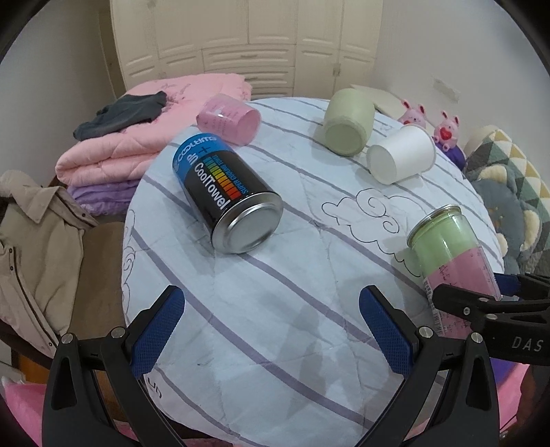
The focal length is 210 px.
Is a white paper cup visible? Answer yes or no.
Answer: Yes.
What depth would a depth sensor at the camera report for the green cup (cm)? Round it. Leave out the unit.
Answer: 23
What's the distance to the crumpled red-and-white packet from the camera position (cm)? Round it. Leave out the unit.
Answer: Not found.
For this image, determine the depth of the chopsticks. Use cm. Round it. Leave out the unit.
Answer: Can't see any chopsticks.
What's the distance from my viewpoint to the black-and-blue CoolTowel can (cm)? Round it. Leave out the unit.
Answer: 14
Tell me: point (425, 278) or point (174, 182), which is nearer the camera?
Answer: point (425, 278)
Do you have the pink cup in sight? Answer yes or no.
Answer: Yes.
